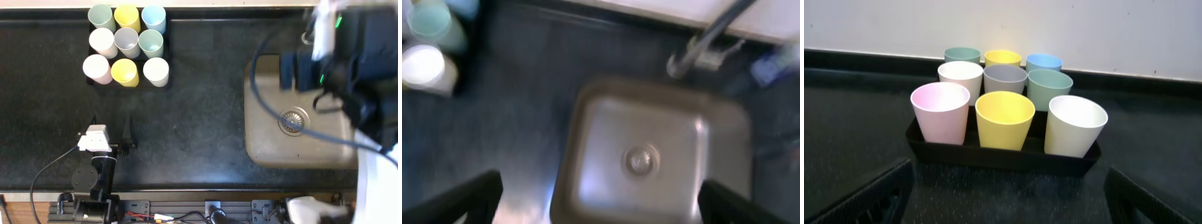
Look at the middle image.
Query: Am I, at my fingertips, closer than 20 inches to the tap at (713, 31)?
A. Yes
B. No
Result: A.
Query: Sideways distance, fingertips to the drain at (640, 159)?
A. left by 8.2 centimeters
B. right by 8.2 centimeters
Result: B.
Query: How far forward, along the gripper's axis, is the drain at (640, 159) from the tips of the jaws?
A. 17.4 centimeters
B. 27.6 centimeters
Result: B.
